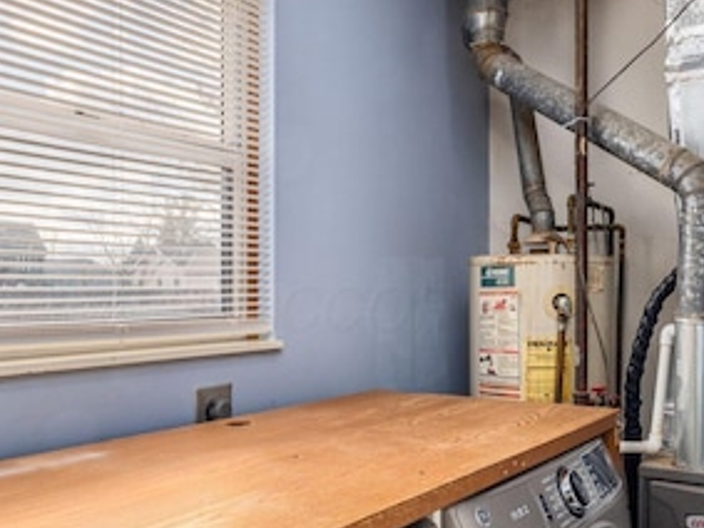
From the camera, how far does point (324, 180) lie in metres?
2.24

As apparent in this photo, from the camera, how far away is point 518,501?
127cm

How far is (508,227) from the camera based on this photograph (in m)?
3.07

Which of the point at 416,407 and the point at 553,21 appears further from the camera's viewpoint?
the point at 553,21

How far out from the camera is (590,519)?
1409 mm

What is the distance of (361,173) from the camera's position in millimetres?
2384

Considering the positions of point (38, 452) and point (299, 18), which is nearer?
point (38, 452)

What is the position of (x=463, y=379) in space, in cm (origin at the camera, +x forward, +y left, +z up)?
(283, -44, -45)

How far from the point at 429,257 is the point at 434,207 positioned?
0.62ft

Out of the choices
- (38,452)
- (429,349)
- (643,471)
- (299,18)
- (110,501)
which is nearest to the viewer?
(110,501)

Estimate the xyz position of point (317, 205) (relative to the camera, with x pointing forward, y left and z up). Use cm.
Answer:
(221, 9, 17)

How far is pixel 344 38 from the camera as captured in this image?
2353mm

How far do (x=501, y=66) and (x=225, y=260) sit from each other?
1.18 m

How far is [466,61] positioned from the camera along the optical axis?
2971 mm

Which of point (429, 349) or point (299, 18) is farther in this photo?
point (429, 349)

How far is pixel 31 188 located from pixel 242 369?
666 mm

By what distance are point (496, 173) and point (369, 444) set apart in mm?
1899

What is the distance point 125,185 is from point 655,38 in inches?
81.7

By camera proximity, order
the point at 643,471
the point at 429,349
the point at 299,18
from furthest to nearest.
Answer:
the point at 429,349
the point at 299,18
the point at 643,471

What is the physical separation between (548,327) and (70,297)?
1392mm

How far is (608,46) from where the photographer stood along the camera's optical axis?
9.53ft

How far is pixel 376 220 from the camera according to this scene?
244 cm

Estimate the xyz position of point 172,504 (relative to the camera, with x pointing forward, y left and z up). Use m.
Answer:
(1.07, 0.25, -0.34)
